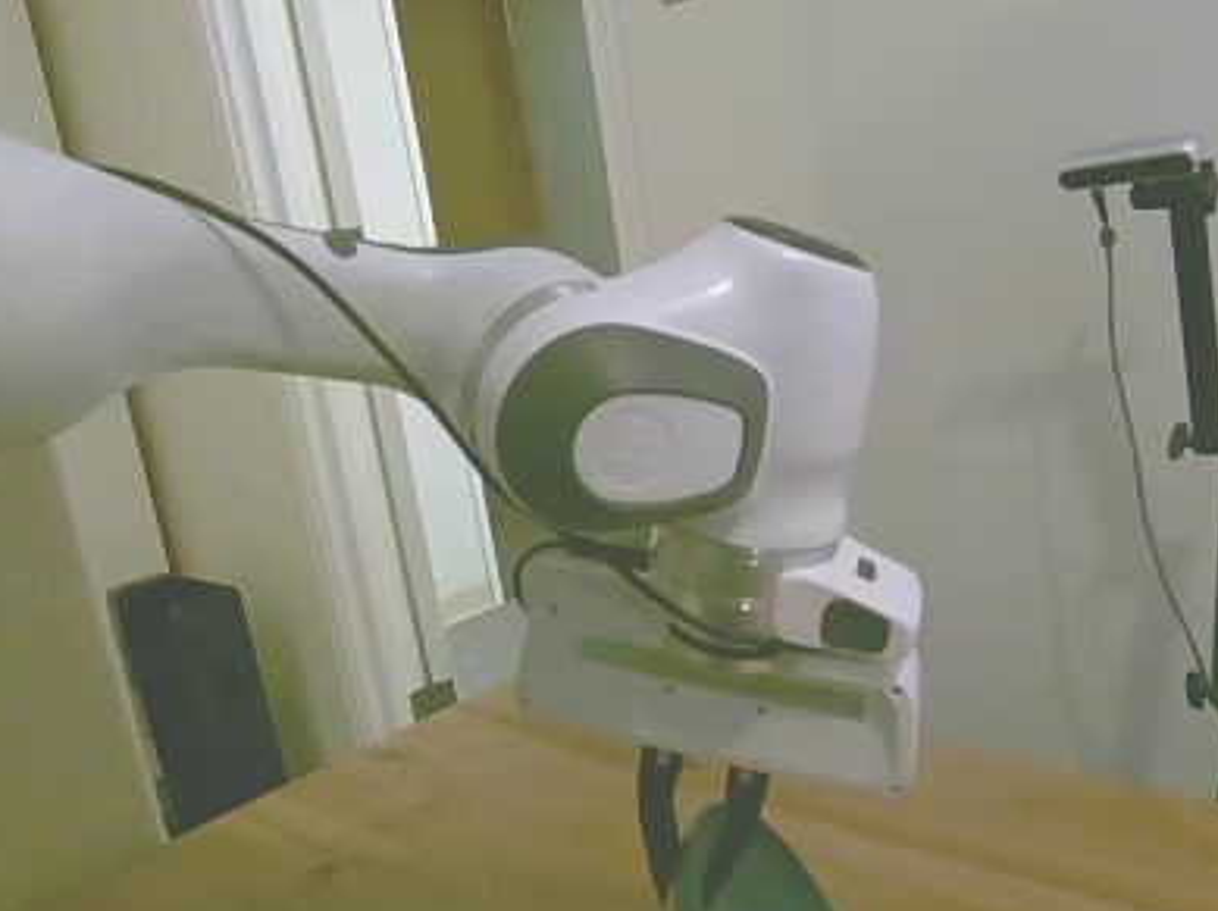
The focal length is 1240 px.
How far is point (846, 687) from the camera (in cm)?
57.9
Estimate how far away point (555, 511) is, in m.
0.484
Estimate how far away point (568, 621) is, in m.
0.592
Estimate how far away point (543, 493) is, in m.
0.477
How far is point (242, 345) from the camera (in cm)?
51.0
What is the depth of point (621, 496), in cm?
48.0
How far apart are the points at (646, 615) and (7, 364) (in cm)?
29.0
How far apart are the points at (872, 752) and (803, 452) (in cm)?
15.7
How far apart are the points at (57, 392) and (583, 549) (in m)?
0.250
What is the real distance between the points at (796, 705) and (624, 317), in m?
0.211
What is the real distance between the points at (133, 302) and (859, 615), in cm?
31.2
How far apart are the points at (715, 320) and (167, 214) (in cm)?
20.6
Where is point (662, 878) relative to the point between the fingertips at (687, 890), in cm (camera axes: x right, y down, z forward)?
-1.2, -1.0, -1.3
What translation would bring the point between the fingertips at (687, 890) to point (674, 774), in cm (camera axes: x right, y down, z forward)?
-0.5, -6.8, -3.5
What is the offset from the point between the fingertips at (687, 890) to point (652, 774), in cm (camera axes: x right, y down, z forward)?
-1.6, -6.8, -3.3
